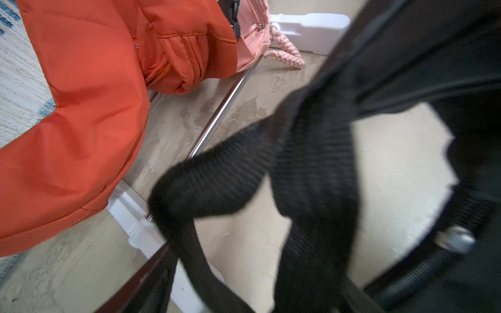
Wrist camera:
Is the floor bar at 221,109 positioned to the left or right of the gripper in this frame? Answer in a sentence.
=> The side of the gripper that the floor bar at 221,109 is on is the left.
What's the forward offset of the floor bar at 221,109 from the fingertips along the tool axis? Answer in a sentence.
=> Moving straight along its axis, the tool tip reaches the level of the floor bar at 221,109 after 246 mm.
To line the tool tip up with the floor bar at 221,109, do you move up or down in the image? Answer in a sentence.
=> Per the wrist feed, pointing the jaws at the floor bar at 221,109 needs a move up.
